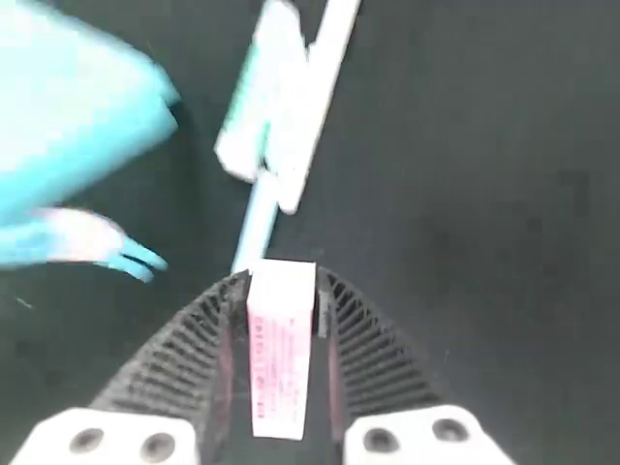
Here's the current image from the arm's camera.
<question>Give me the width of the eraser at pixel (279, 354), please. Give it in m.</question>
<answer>0.018 metres</answer>
